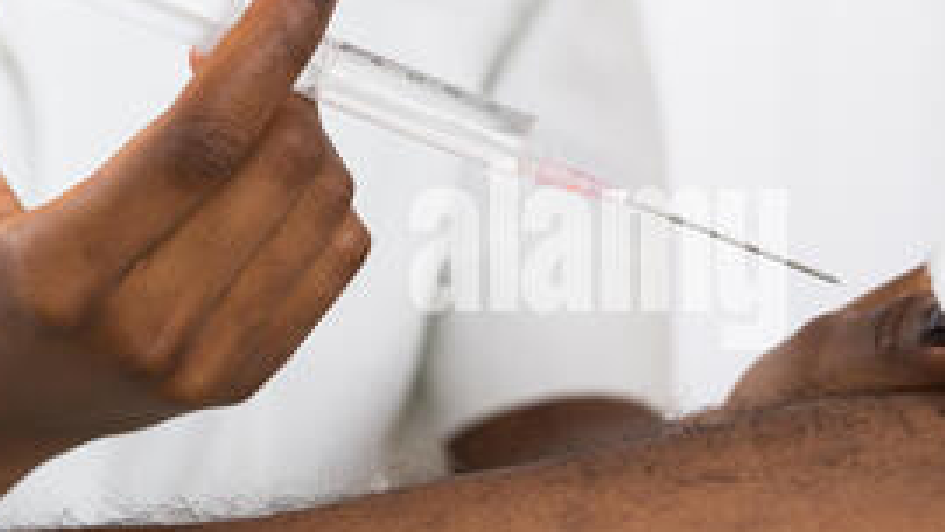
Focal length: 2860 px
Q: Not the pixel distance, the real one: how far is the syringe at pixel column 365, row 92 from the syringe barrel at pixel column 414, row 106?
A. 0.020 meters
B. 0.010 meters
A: B. 0.010 meters
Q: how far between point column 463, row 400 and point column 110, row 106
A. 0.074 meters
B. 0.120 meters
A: B. 0.120 meters
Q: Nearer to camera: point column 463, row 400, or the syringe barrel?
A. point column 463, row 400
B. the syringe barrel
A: B. the syringe barrel
